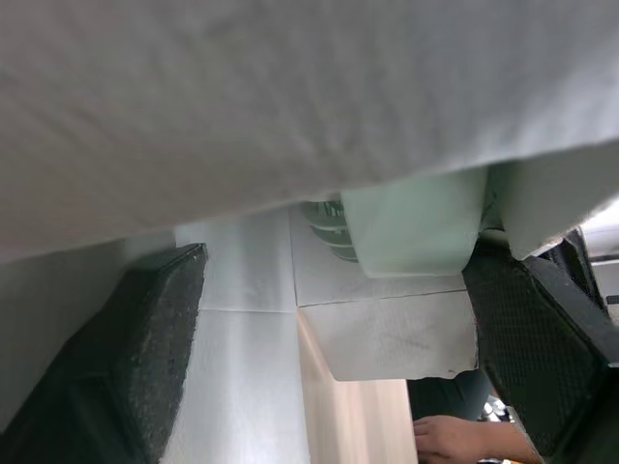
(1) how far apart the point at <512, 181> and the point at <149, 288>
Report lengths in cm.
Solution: Somewhere around 6.9 cm.
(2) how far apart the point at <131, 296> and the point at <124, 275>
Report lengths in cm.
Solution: Somewhere around 0.8 cm.
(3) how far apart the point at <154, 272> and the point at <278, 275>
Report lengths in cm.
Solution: Somewhere around 8.5 cm.
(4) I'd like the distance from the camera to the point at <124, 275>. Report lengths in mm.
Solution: About 74 mm from the camera.
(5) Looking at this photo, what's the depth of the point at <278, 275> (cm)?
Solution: About 15.7 cm from the camera.
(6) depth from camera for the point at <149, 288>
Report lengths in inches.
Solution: The camera is 2.7 in from the point at <149, 288>.
